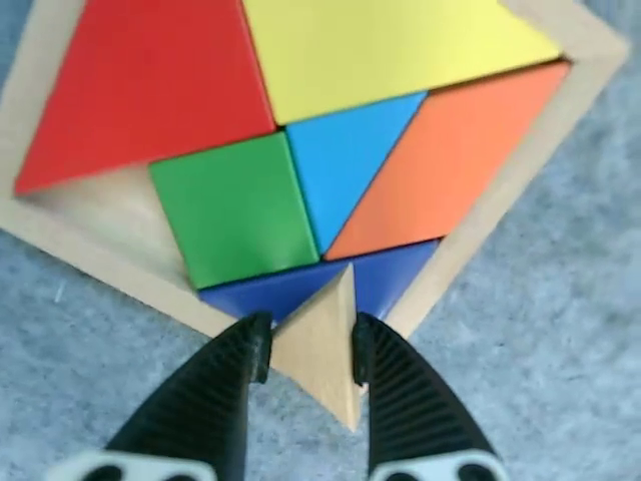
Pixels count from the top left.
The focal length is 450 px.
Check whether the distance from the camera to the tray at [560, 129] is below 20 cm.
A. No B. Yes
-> B
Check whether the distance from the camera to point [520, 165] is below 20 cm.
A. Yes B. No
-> A
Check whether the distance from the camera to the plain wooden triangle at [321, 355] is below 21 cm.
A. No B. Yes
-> B
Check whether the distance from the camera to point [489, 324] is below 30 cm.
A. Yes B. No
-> A
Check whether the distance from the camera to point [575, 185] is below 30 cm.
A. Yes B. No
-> A
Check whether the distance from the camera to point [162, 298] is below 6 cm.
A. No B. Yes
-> A
